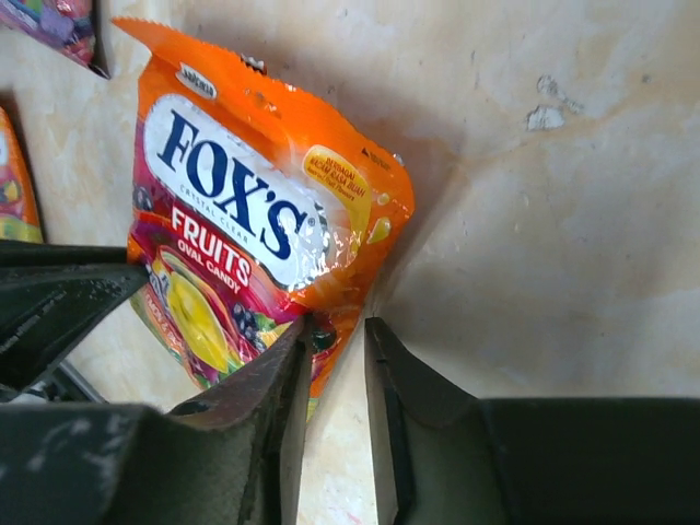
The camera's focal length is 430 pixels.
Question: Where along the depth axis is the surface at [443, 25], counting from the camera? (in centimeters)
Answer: approx. 11.0 cm

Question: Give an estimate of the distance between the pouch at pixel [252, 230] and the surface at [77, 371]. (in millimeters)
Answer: approx. 396 mm

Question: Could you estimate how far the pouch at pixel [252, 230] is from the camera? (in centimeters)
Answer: approx. 13.8 cm

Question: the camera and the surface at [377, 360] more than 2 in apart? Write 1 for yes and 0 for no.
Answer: 1

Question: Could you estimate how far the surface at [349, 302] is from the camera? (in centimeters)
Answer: approx. 13.6 cm

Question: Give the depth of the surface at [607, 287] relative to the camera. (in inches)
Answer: approx. 4.0 in

